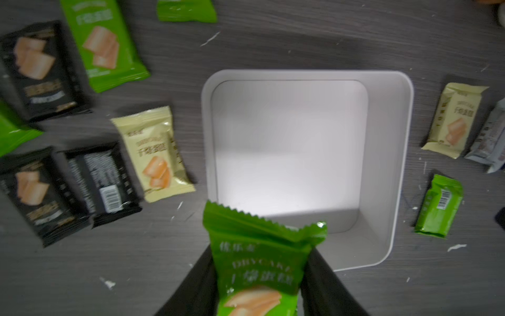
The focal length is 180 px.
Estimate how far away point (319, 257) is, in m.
0.078
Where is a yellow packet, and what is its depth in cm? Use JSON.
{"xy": [146, 129], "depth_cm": 17.4}
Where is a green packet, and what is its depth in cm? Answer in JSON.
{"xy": [114, 66], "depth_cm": 16.1}
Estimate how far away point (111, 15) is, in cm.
15.3
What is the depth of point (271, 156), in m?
0.200
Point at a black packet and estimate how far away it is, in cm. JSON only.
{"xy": [62, 218], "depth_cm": 18.0}
